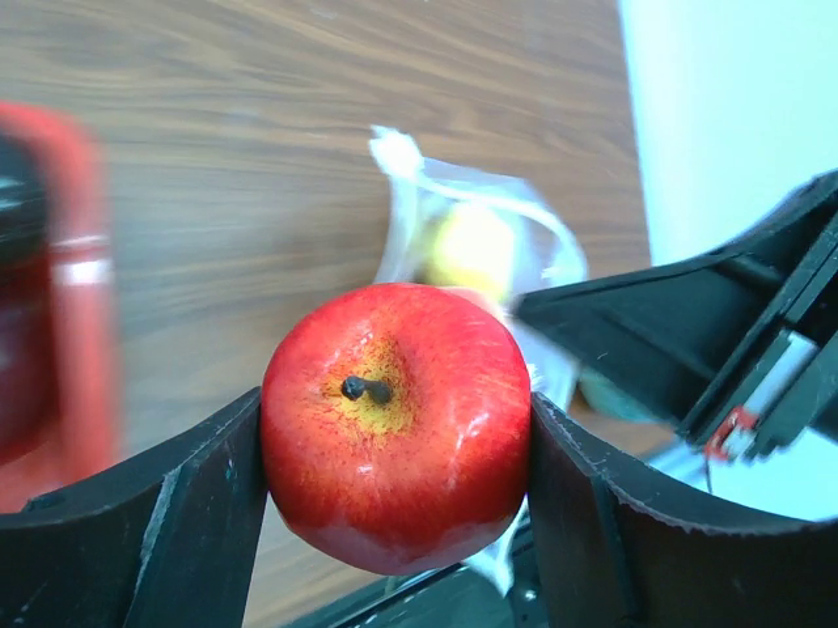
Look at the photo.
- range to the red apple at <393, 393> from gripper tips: 0.033m.
